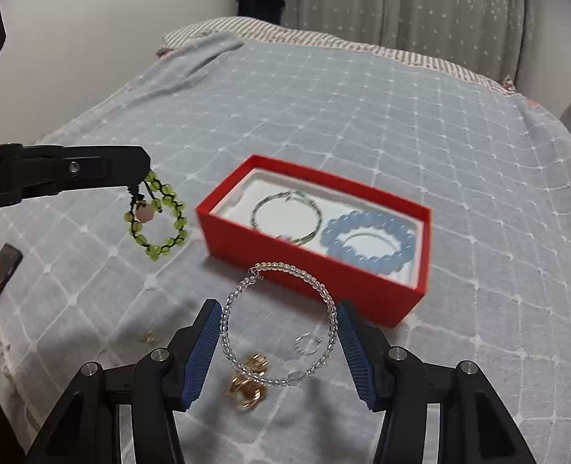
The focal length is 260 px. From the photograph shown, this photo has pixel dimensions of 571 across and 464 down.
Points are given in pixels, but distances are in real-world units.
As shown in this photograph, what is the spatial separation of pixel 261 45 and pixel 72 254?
0.93 meters

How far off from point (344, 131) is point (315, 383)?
416 mm

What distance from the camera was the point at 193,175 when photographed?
12.28 inches

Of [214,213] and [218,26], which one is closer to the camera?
[214,213]

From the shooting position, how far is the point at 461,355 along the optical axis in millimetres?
160

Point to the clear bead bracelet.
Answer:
(332, 312)

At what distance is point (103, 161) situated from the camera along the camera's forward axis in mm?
82

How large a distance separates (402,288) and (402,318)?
0.123 feet

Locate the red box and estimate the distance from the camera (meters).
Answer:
(350, 288), 0.176 meters

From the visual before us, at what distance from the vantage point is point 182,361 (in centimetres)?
7.0

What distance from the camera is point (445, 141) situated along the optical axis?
1.516ft

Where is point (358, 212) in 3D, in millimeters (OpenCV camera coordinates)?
(64, -17, 215)

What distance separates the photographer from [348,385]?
151 mm

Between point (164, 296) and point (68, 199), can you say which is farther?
point (68, 199)

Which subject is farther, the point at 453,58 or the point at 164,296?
the point at 453,58

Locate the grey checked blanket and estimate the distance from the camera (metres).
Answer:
(371, 125), 0.478 metres

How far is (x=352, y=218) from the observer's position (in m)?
0.21

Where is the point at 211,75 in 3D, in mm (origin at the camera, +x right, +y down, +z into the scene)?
(-247, -529, 708)

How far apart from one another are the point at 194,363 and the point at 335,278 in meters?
0.12

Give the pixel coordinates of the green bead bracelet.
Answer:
(160, 220)

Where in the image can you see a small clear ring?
[307,342]

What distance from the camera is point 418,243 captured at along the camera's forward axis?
0.19 metres
